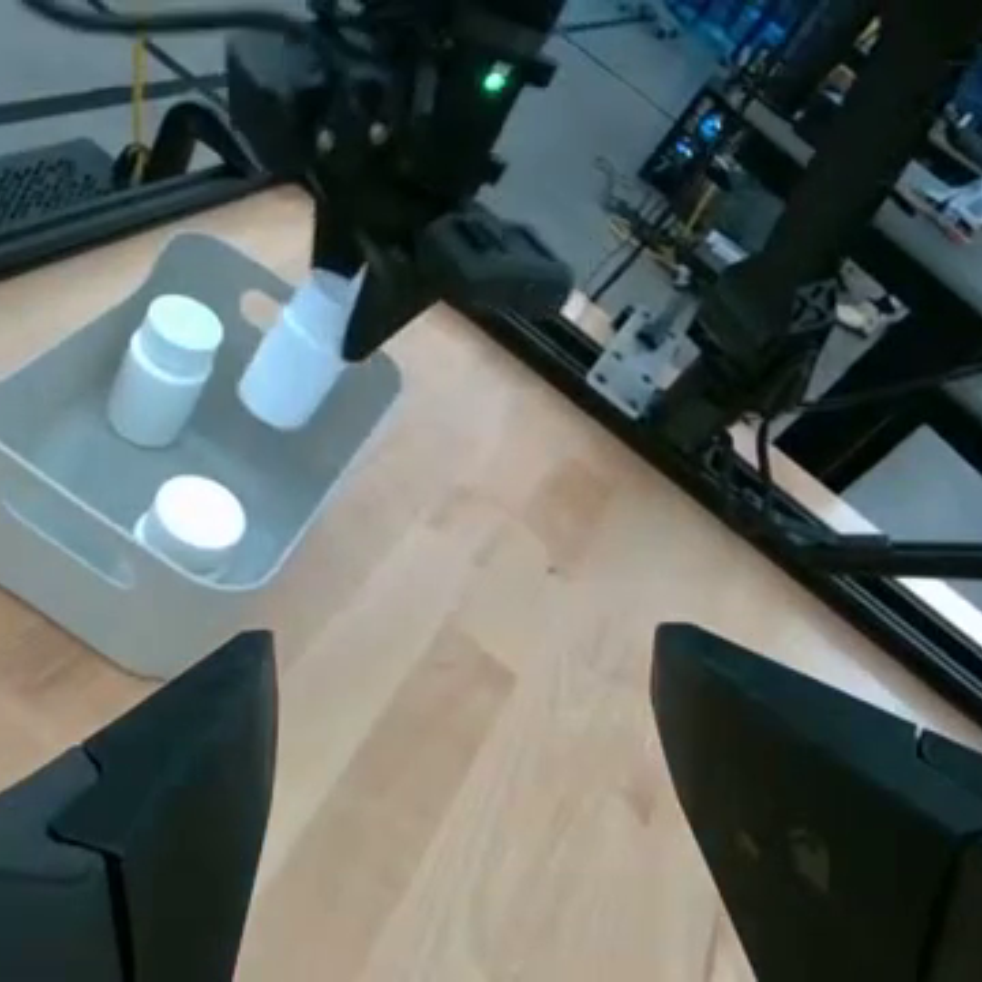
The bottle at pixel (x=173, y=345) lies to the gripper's left.
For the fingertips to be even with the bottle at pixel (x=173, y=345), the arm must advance 0.301 metres.
